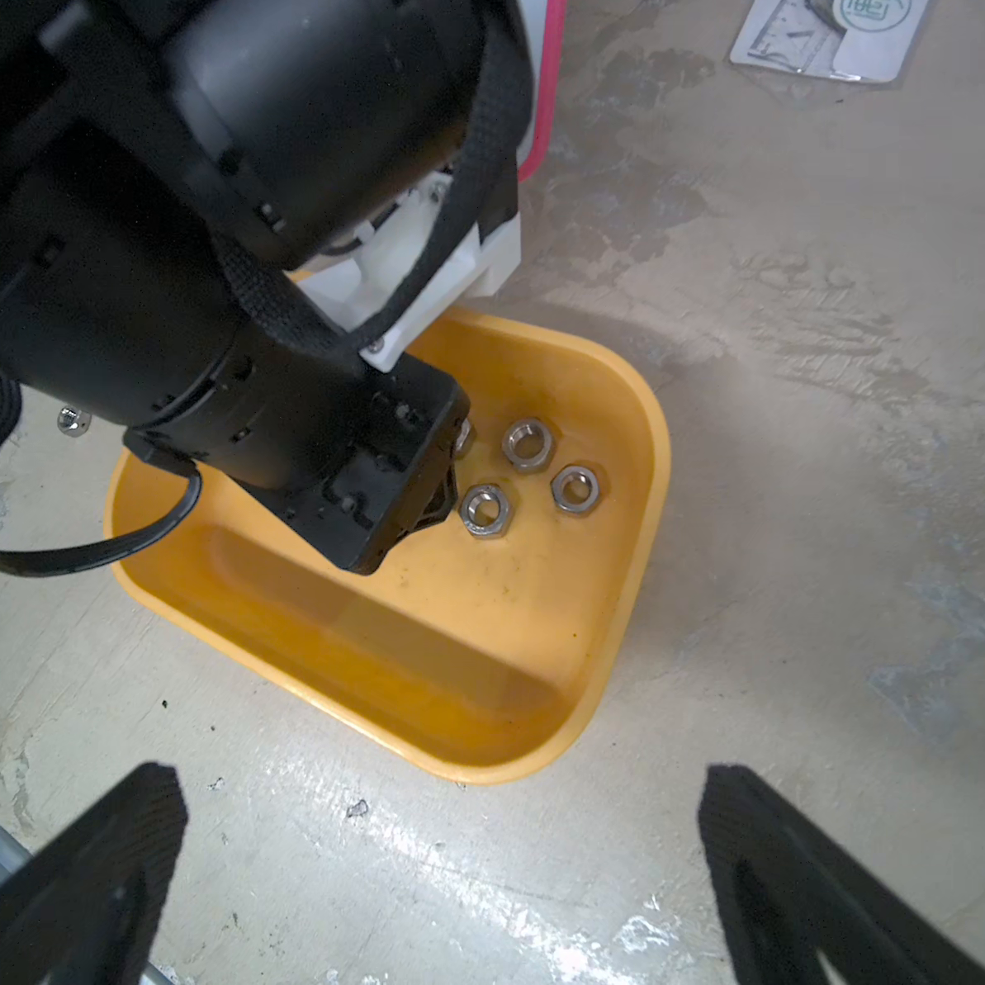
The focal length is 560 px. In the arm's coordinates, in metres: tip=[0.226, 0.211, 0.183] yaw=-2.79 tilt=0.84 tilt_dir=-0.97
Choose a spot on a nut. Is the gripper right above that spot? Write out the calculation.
Nut: pixel (529, 433)
Spot straight below the gripper: (527, 751)
Error right in the image ~ 0.001 m
Error up in the image ~ 0.135 m
Image right, in the arm's axes = (cos(yaw), sin(yaw)) = (cos(-2.79), sin(-2.79)) = (-0.939, -0.344)
Image up, in the arm's axes = (-sin(yaw), cos(yaw)) = (0.344, -0.939)
Move = error right * image right + error up * image up = 0.001 * (-0.939, -0.344) + 0.135 * (0.344, -0.939) = (0.046, -0.127) m
Goal = tip + move = (0.226, 0.211) + (0.046, -0.127) = (0.272, 0.084) m
Distance to move = sqrt(0.046**2 + (-0.127)**2) = 0.135 m
Lined up (within 0.02 m)? 0.135 >= 0.02, so no
